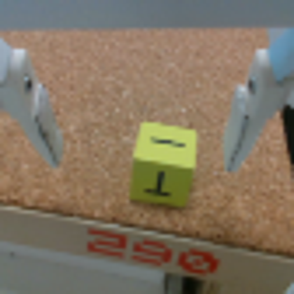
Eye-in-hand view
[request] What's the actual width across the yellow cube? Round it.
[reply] 3 centimeters
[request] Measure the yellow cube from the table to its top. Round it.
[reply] 4 centimeters
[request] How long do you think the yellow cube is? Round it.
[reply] 4 centimeters
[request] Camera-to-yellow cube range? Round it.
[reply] 20 centimeters
